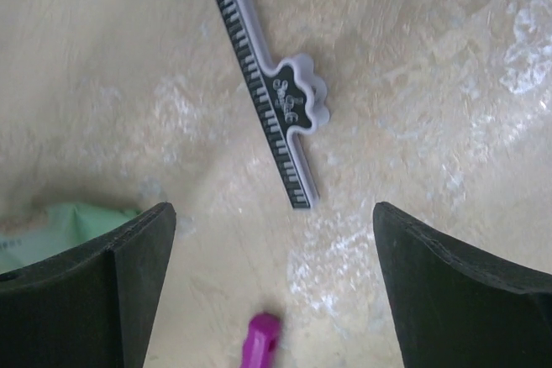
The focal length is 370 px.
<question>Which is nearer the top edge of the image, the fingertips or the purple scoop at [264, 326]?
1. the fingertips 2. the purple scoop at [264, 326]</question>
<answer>1. the fingertips</answer>
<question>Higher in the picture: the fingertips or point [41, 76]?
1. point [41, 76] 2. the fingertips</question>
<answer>1. point [41, 76]</answer>
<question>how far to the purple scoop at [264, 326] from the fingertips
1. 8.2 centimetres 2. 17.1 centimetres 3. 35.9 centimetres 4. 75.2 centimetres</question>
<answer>2. 17.1 centimetres</answer>
